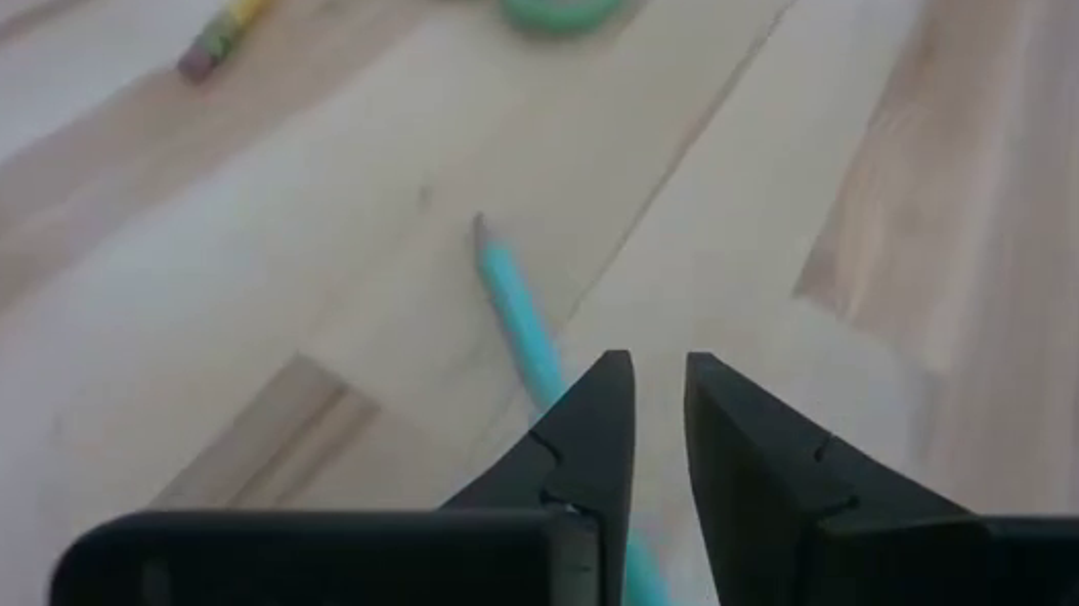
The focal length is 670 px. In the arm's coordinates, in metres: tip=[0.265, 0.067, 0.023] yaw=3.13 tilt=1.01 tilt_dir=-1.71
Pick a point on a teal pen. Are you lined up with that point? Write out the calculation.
Teal pen: at (500, 271)
Spot straight below the gripper: (606, 462)
Offset right in the image ≈ -0.026 m
Offset up in the image ≈ 0.042 m
Image right, in the arm's axes = (cos(yaw), sin(yaw)) = (cos(3.13), sin(3.13)) = (-1.000, 0.012)
Image up, in the arm's axes = (-sin(yaw), cos(yaw)) = (-0.012, -1.000)
Move = offset right × image right + offset up × image up = -0.026 × (-1.000, 0.012) + 0.042 × (-0.012, -1.000) = (0.025, -0.042) m
Target = tip + move = (0.265, 0.067) + (0.025, -0.042) = (0.290, 0.025) m
Distance to move = √(0.025² + (-0.042)²) = 0.049 m
Lined up (within 0.02 m)? 0.049 ≥ 0.02, so no
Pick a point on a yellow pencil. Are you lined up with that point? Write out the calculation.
Yellow pencil: at (222, 33)
Spot straight below the gripper: (606, 462)
Offset right in the image ≈ -0.114 m
Offset up in the image ≈ 0.117 m
Image right, in the arm's axes = (cos(yaw), sin(yaw)) = (cos(3.13), sin(3.13)) = (-1.000, 0.012)
Image up, in the arm's axes = (-sin(yaw), cos(yaw)) = (-0.012, -1.000)
Move = offset right × image right + offset up × image up = -0.114 × (-1.000, 0.012) + 0.117 × (-0.012, -1.000) = (0.113, -0.118) m
Target = tip + move = (0.265, 0.067) + (0.113, -0.118) = (0.378, -0.051) m
Distance to move = √(0.113² + (-0.118)²) = 0.163 m
Lined up (within 0.02 m)? 0.163 ≥ 0.02, so no
